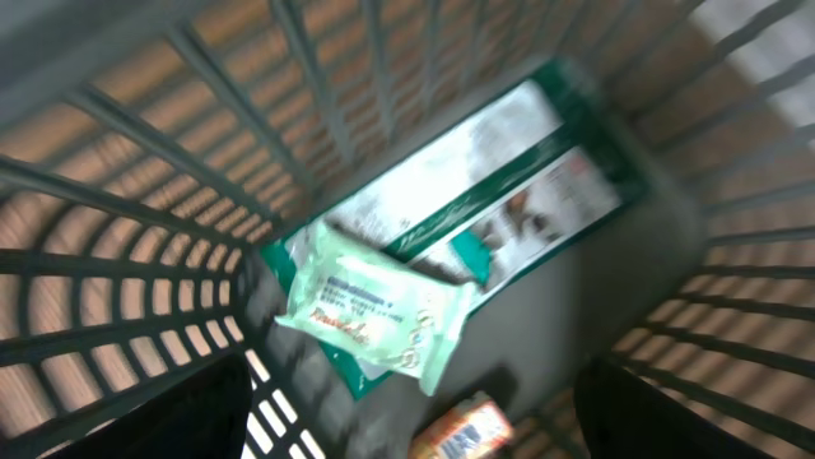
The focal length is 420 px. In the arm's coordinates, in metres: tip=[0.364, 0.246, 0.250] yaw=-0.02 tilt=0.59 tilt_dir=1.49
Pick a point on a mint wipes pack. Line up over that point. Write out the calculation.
Mint wipes pack: pixel (369, 306)
Spot straight below the gripper: (397, 313)
Error right in the picture ≈ -0.019 m
Error up in the picture ≈ 0.005 m
Picture right, in the arm's axes = (cos(yaw), sin(yaw)) = (cos(-0.02), sin(-0.02)) = (1.000, -0.020)
Picture up, in the arm's axes = (-sin(yaw), cos(yaw)) = (0.020, 1.000)
Move = error right × picture right + error up × picture up = -0.019 × (1.000, -0.020) + 0.005 × (0.020, 1.000) = (-0.019, 0.005) m
New position = tip + move = (0.364, 0.246) + (-0.019, 0.005) = (0.345, 0.251) m
Distance to move = √((-0.019)² + 0.005²) = 0.01965 m
Lined up to begin with (within 0.02 m)? 0.01965 < 0.02, so yes
